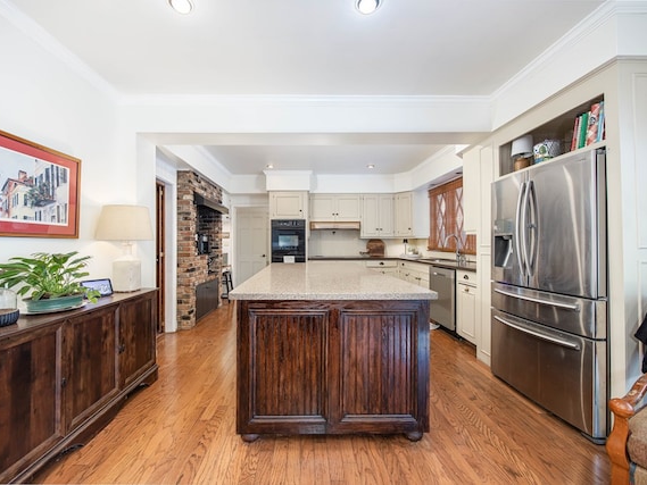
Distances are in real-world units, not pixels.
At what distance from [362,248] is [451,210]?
1956 millimetres

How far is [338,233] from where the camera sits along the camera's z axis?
617 cm

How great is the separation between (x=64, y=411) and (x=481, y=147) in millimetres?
3805

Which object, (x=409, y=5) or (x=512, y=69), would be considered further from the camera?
(x=512, y=69)

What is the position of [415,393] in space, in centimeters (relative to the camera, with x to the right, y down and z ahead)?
(53, 88, 175)

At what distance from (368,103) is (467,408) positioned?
259cm

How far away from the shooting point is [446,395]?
92.2 inches

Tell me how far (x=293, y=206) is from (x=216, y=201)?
1.36m

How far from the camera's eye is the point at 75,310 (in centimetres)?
161

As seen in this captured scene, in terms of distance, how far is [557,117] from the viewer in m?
2.19

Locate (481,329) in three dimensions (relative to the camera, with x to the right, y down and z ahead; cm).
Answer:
(157, 88, 305)

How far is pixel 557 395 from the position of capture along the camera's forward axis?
2012mm

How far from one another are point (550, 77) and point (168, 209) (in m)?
4.09

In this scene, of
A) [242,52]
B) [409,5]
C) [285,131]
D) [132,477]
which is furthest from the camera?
[285,131]

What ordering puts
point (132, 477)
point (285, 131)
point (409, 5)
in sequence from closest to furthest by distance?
point (132, 477)
point (409, 5)
point (285, 131)

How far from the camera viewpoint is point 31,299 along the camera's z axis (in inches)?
58.3

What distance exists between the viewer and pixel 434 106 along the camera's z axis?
2.76 meters

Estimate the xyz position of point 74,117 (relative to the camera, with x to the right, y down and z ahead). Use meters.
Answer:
(-1.83, -0.92, 2.07)

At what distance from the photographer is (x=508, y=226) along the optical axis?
245 cm

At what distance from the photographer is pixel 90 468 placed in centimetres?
146

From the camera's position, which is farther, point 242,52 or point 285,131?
point 285,131

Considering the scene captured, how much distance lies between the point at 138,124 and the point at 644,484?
3843 millimetres

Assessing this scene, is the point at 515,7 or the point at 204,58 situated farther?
the point at 204,58
